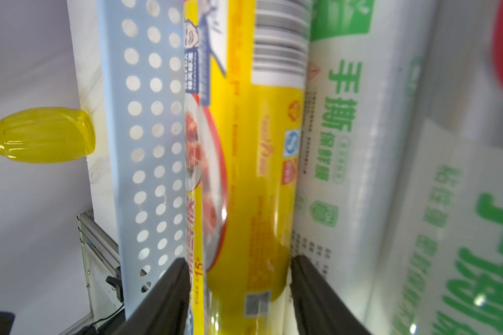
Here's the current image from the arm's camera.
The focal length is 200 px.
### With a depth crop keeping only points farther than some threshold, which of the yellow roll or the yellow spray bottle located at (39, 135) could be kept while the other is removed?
The yellow spray bottle.

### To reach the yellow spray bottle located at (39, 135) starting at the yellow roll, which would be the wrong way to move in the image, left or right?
Right.

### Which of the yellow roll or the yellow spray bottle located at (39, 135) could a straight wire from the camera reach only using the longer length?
The yellow spray bottle.

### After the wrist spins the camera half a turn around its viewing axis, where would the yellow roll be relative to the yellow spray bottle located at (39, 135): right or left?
Left.

